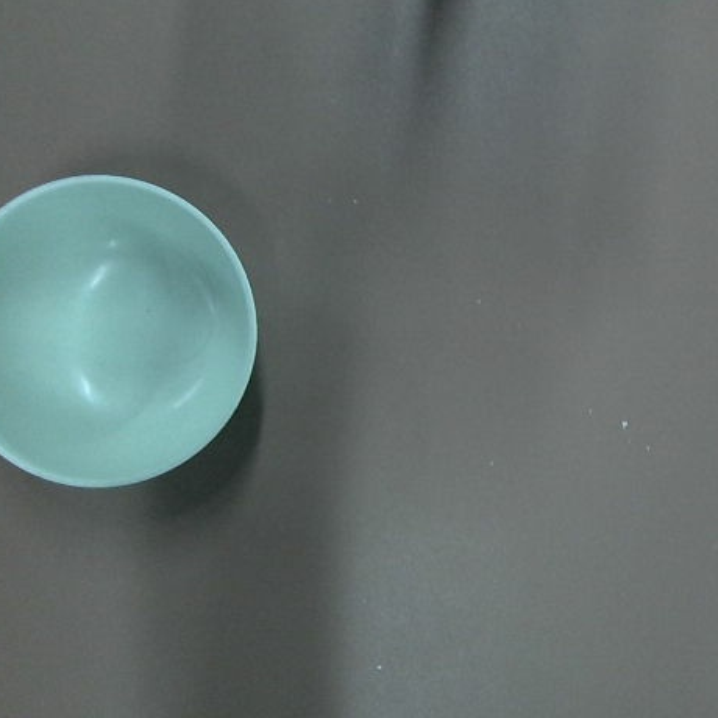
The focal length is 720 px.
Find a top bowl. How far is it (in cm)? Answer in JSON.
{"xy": [106, 331], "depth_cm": 36.3}
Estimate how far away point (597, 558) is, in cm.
38.1
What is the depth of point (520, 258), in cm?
38.2
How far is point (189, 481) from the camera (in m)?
0.369
